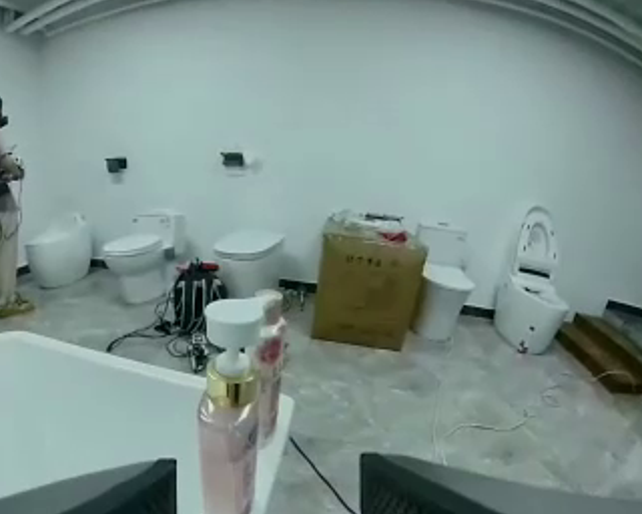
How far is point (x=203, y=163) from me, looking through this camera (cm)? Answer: Around 236.5cm
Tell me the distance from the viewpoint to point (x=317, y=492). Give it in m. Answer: Around 0.788m
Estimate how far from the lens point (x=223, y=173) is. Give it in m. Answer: Around 2.379m
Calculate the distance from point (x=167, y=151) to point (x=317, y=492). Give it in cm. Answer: Around 262.1cm
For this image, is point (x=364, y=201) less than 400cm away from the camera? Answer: Yep
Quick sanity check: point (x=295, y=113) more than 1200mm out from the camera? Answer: Yep
